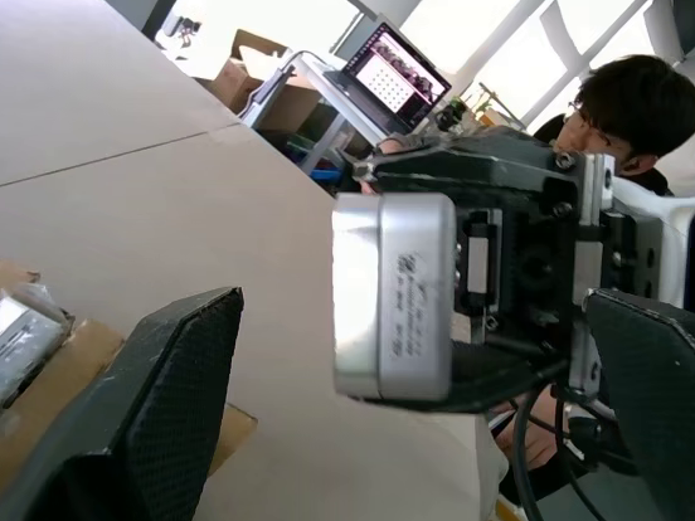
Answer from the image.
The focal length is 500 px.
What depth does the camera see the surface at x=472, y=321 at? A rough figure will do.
~15 centimeters

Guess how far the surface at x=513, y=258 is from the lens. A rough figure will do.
~15 centimeters

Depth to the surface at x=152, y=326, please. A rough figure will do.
~8 centimeters

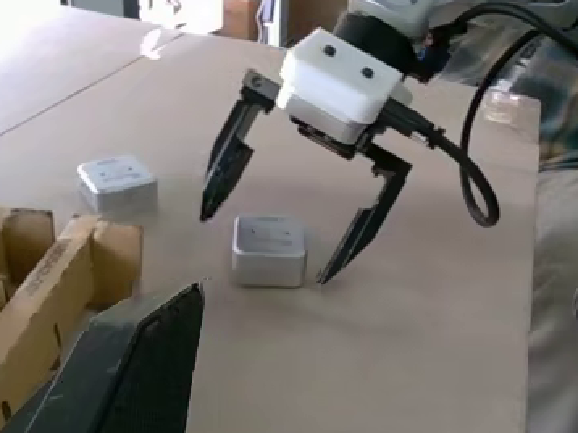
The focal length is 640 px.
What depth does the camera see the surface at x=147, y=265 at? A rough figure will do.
~35 centimeters

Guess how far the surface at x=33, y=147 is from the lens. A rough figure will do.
~46 centimeters

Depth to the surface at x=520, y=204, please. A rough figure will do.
~45 centimeters

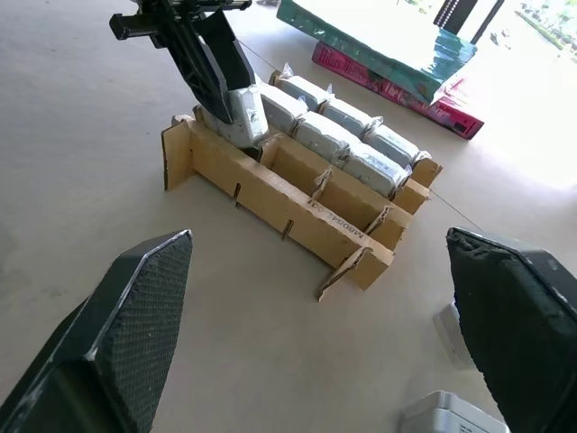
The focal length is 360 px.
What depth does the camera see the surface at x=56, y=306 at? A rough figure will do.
~19 centimeters

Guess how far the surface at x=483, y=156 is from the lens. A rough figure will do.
~45 centimeters

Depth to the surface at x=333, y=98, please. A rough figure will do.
~32 centimeters

